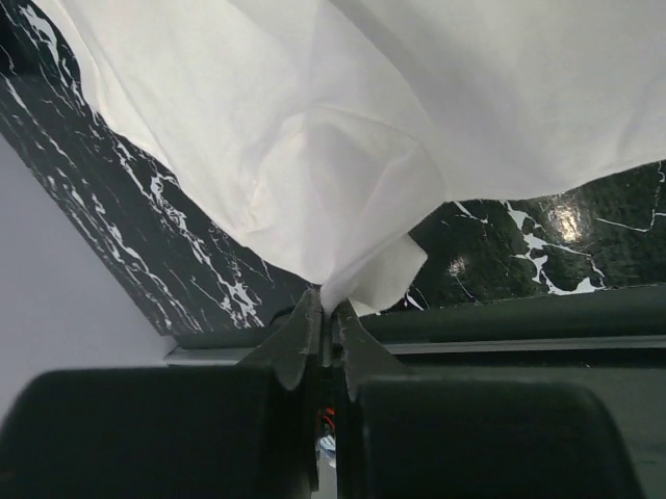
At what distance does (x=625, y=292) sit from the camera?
0.556 feet

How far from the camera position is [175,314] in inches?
18.54

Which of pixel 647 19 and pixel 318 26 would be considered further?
pixel 318 26

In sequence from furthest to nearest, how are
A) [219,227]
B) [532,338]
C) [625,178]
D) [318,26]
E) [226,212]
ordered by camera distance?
[219,227], [226,212], [532,338], [318,26], [625,178]

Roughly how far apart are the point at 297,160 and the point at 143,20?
0.129 meters

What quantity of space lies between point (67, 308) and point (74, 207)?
140 mm

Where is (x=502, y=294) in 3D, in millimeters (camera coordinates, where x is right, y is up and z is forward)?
(85, -21, 204)

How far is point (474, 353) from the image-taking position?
24.1 cm

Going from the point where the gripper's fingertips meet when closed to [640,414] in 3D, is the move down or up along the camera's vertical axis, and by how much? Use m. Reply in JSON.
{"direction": "down", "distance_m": 0.059}

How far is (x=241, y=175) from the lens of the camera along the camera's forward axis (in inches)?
10.47

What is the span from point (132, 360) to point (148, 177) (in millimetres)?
335

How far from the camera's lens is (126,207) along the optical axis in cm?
38.9

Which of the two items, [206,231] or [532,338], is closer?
[532,338]

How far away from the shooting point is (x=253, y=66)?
0.696 feet

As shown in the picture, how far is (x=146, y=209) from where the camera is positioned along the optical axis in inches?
14.51

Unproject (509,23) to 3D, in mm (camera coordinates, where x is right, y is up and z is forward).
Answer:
(61, 80, 140)

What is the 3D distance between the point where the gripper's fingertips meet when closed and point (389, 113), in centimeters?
8.9

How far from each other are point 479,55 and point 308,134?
0.087 metres

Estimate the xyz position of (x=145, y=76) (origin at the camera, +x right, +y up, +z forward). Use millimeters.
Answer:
(-125, 117, 265)

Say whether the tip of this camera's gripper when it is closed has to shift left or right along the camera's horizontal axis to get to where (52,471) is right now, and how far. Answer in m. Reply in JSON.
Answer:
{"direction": "left", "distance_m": 0.019}

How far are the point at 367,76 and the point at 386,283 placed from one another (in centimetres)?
8.9

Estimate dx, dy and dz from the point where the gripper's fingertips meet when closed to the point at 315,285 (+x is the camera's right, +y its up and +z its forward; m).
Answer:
(-0.011, -0.003, 0.138)

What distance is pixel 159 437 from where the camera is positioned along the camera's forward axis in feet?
0.101

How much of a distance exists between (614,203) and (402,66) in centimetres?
10.0

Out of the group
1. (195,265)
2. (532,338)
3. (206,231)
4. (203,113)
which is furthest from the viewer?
(195,265)

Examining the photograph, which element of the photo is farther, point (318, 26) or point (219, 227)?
point (219, 227)

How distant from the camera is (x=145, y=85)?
0.886ft
